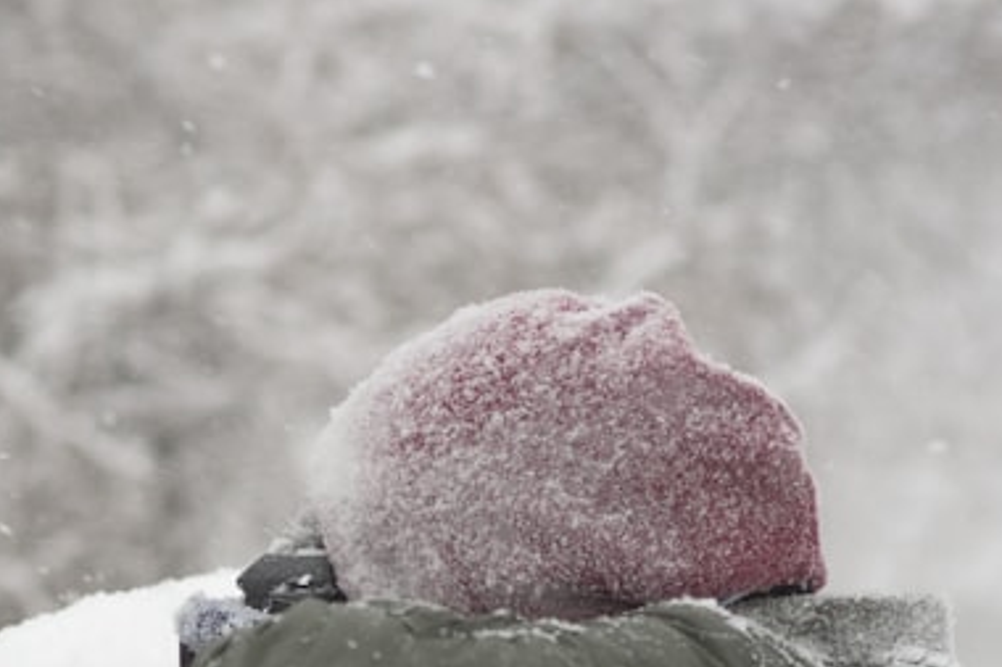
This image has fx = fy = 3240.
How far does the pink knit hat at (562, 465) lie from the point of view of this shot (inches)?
59.5
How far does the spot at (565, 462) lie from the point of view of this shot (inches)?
59.5
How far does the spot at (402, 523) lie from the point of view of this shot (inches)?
60.1
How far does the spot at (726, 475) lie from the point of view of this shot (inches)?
59.6
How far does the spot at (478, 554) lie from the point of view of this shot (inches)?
59.3
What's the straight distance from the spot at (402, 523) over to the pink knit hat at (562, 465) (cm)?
7.9
